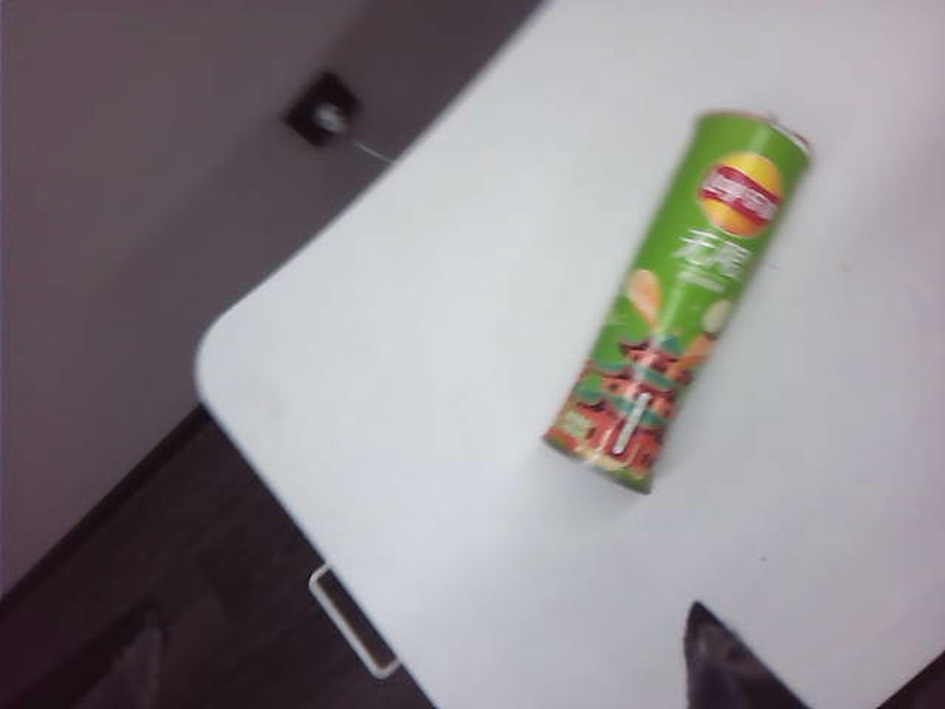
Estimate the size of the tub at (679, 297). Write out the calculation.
Physical span ≈ 20.1 cm
Opposite edges: (593, 467), (765, 118)
Apparent span = √((765 - 593)² + (467 - 118)²) = 389 px
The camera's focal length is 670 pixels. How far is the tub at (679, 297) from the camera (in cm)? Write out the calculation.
Distance = focal length × physical span / apparent span = 670 × 20.1 / 389 = 34.6 cm
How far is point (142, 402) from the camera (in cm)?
112.4
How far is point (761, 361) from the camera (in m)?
0.395
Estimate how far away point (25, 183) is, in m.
0.681
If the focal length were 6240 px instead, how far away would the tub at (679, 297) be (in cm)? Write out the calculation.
Distance = focal length × physical span / apparent span = 6240 × 20.1 / 389 = 322.4 cm
